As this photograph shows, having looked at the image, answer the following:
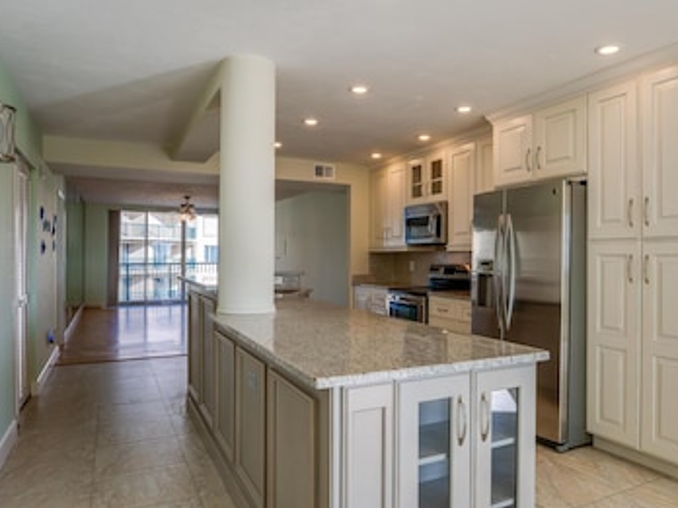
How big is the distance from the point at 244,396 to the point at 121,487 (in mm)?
1039

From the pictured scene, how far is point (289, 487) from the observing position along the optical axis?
1.86m

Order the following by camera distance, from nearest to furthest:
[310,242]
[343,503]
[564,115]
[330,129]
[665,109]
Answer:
[343,503] → [665,109] → [564,115] → [330,129] → [310,242]

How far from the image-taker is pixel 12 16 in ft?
8.69

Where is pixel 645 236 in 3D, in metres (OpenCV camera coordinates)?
(1.84, -0.10, 2.90)

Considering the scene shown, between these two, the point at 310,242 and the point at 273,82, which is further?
the point at 310,242

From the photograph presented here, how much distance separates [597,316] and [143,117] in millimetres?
3915

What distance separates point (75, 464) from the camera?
3189mm

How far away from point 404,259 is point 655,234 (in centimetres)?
375

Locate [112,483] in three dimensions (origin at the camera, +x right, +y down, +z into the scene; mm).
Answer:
(-1248, 1282, 2921)

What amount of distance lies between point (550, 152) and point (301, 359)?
2663 millimetres

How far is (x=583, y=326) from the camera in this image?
328 cm

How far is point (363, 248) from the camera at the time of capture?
6576 mm

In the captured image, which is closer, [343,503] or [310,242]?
[343,503]

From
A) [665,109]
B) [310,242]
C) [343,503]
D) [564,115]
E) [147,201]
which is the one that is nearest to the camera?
[343,503]

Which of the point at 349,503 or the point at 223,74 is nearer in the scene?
the point at 349,503

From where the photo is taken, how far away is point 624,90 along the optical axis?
3.01 metres

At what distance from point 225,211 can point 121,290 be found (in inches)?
415

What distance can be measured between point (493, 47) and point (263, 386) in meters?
2.18

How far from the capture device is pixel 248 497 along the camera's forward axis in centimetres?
239

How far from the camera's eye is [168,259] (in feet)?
43.2

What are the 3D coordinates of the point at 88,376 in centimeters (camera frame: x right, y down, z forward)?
(-258, 128, 549)

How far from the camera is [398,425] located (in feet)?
5.23
